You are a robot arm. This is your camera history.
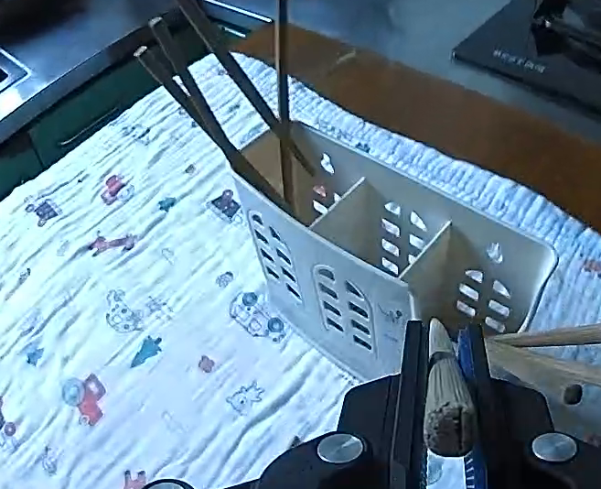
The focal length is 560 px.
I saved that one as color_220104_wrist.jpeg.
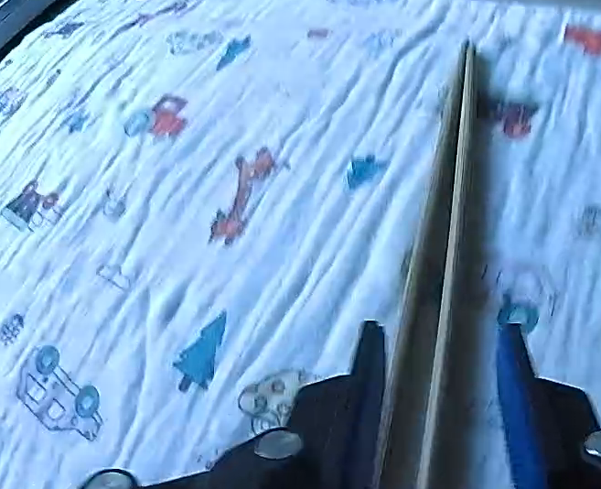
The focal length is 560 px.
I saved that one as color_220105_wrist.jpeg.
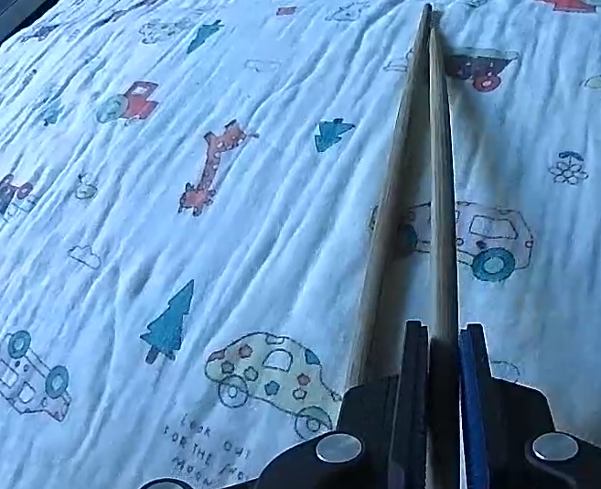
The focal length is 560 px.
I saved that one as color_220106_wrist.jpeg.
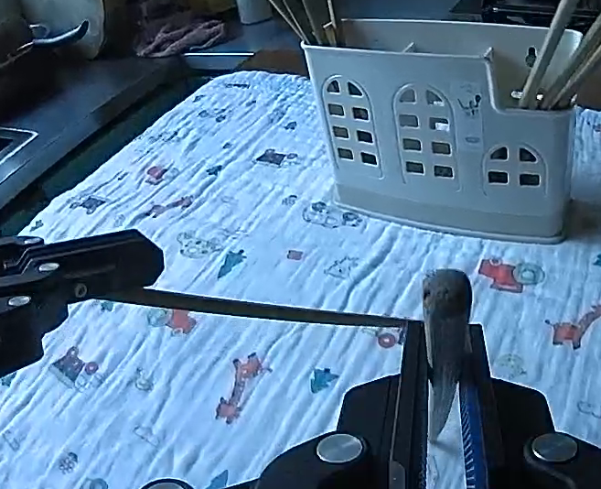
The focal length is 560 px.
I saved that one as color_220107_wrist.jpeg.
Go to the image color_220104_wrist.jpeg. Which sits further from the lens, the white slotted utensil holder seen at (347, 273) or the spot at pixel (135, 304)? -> the spot at pixel (135, 304)
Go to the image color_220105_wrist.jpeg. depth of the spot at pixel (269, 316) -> 20.1 centimeters
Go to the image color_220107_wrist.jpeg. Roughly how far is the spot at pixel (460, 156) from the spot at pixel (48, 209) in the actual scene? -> 44.1 centimeters
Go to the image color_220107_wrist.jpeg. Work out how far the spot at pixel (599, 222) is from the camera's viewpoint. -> 38.3 centimeters
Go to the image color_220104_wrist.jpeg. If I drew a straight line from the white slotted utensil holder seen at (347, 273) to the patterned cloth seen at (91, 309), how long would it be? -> 26.3 centimeters
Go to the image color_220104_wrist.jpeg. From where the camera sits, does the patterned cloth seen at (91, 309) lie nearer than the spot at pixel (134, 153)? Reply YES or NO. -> YES
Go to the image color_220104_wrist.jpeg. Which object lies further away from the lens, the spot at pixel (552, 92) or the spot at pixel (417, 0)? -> the spot at pixel (417, 0)
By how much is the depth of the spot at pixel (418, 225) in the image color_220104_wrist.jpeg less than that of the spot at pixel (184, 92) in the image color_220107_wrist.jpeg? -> 66.3 centimeters
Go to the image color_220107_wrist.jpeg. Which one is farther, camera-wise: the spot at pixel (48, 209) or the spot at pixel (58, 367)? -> the spot at pixel (48, 209)
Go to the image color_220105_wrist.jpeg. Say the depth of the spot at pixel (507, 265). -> 18.3 centimeters
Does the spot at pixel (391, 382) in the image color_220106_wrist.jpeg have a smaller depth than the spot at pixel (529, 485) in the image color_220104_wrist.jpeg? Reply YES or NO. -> NO
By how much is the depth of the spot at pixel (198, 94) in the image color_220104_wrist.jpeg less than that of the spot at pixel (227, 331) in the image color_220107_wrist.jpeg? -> 8.2 centimeters
